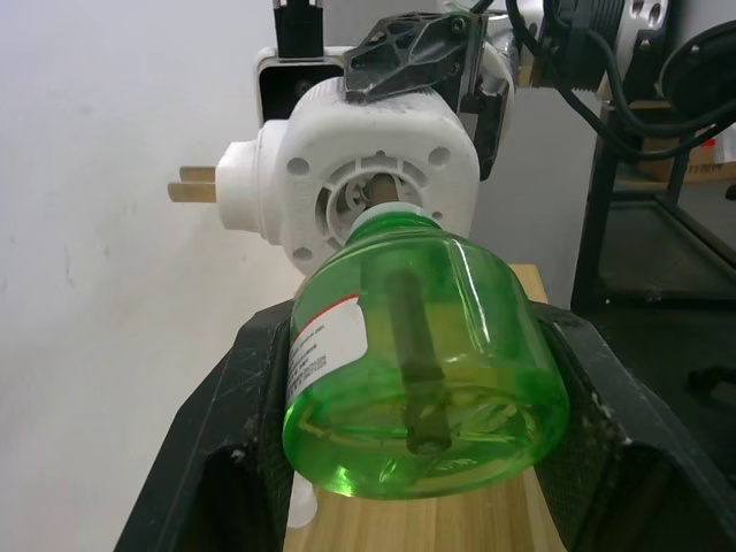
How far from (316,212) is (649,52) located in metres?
0.211

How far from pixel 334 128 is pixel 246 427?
79 millimetres

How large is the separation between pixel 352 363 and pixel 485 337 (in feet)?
0.062

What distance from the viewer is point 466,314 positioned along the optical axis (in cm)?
6.5

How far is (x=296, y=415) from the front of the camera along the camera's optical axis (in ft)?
0.207

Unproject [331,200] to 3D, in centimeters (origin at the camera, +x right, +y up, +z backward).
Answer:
(-1.0, 2.0, -12.1)

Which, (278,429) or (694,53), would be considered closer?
(278,429)

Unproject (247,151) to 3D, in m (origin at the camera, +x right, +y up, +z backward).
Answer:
(-0.035, 0.036, -0.130)

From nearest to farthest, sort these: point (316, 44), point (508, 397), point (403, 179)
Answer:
1. point (508, 397)
2. point (403, 179)
3. point (316, 44)

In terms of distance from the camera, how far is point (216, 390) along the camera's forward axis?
63 millimetres

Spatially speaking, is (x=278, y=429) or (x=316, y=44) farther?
(x=316, y=44)

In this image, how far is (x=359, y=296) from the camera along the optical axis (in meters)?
0.067

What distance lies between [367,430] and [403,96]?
0.092 m

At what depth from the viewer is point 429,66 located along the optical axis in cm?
12.8

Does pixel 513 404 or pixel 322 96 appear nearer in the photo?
pixel 513 404

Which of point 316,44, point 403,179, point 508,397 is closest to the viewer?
point 508,397

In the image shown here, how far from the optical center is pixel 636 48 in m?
0.228

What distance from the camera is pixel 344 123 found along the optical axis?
11.2cm

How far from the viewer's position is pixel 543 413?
0.064 meters

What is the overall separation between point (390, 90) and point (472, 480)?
0.316ft

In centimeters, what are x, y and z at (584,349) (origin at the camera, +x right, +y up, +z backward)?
(3.3, -1.1, -6.8)

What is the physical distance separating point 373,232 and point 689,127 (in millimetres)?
223

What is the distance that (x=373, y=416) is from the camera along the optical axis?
0.062 m
